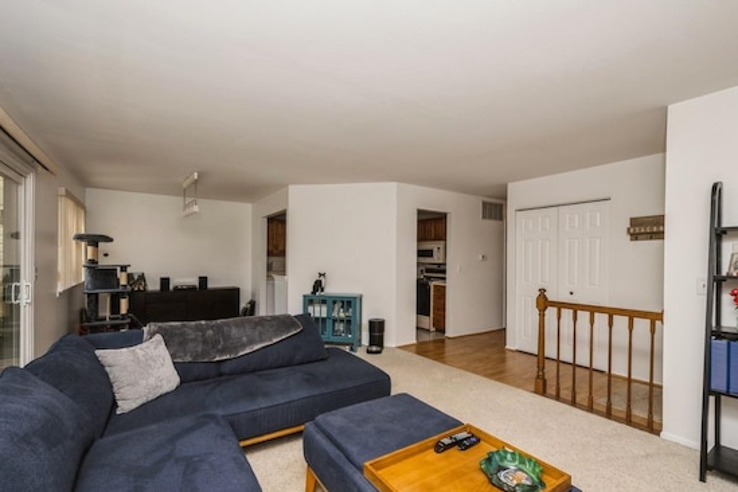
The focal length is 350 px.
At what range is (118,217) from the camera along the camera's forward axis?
636cm

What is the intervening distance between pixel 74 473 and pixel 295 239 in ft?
14.2

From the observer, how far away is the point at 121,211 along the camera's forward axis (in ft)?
20.9

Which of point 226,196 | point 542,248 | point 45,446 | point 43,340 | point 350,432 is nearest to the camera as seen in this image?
point 45,446

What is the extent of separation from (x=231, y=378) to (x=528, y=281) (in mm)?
4063

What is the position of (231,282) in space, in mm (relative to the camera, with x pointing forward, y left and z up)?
(7356, 2823, -768)

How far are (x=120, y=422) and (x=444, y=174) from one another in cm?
412

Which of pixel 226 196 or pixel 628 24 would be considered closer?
pixel 628 24

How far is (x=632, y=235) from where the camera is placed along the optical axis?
3.92 metres

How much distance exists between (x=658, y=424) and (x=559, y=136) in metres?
2.55

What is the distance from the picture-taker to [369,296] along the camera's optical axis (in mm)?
5364

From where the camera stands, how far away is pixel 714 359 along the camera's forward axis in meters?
2.10

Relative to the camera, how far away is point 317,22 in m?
1.72

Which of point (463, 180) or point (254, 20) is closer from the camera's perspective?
point (254, 20)

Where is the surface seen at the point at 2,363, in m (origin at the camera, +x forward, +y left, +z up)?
(2.86, 2.91, -0.94)

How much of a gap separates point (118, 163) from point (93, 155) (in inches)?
14.1

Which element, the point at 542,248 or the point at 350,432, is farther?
the point at 542,248

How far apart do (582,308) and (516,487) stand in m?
2.36

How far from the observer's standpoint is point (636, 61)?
2012 millimetres

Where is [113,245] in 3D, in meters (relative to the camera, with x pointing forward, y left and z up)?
(6.37, 4.51, 0.01)

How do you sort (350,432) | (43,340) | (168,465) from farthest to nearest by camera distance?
1. (43,340)
2. (350,432)
3. (168,465)

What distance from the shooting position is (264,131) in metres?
3.25

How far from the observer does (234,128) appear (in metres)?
3.21
